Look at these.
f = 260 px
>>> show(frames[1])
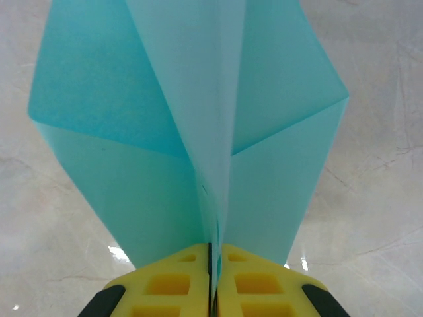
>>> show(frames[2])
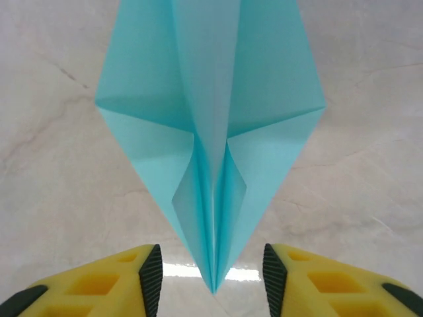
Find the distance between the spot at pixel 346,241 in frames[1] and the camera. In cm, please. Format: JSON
{"estimate_cm": 10.5}
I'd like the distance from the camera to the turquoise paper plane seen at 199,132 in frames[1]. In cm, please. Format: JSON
{"estimate_cm": 9.2}
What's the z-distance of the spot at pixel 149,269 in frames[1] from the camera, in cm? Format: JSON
{"estimate_cm": 7.1}
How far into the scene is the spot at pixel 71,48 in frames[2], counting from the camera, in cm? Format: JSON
{"estimate_cm": 13.8}
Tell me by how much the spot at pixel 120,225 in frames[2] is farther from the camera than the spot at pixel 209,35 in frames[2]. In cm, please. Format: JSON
{"estimate_cm": 4.3}
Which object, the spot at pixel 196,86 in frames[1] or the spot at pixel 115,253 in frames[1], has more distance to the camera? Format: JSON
{"estimate": "spot at pixel 115,253 in frames[1]"}
